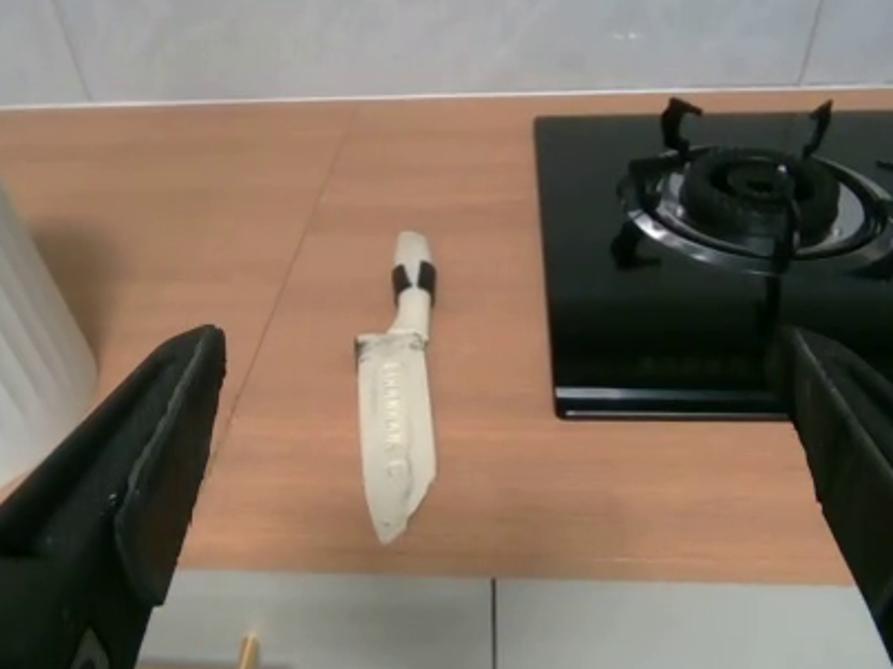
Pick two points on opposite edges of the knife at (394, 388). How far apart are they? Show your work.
Real size ≈ 4.4 cm
Edge pixels: (356, 388), (429, 388)
Size in the image = 429 − 356 = 73 px
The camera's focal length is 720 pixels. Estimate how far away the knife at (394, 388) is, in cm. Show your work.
Distance from the camera = focal length × real size / size in the image = 720 × 4.4 / 73 = 43.4 cm
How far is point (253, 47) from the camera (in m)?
0.761
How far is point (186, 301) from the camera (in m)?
0.502
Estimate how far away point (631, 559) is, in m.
0.355
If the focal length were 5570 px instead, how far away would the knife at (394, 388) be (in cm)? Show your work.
Distance from the camera = focal length × real size / size in the image = 5570 × 4.4 / 73 = 335.7 cm
